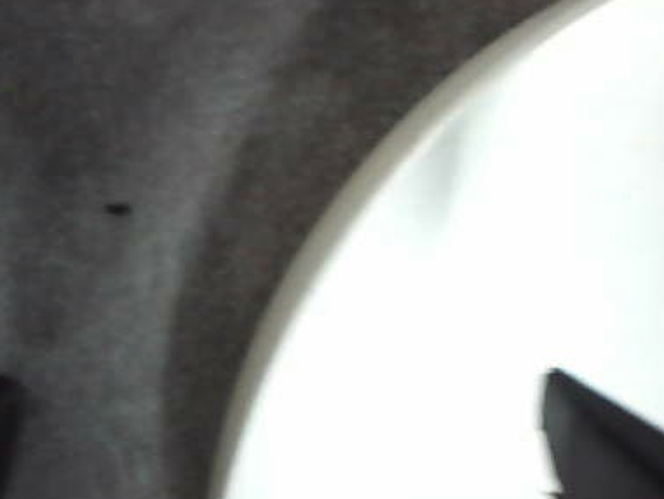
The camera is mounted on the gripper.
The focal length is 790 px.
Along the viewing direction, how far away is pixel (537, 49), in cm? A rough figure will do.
13
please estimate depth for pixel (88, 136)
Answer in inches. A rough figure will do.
5
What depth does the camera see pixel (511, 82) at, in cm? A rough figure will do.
14
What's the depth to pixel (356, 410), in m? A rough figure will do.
0.15
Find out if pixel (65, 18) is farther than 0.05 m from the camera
Yep.
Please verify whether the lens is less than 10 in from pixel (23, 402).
Yep.
